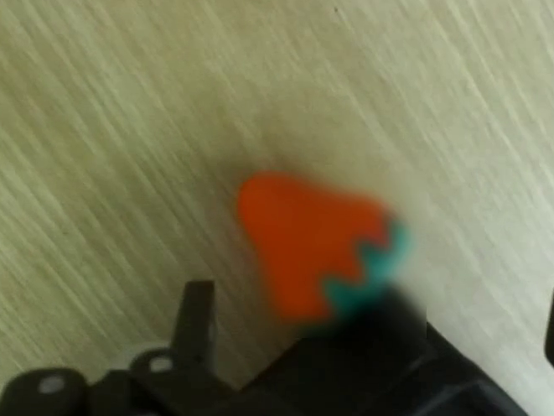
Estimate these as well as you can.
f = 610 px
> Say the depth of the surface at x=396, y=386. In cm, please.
18.2 cm.
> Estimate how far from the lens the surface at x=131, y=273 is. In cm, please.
19.7 cm.
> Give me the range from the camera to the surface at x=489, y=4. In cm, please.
19.4 cm.
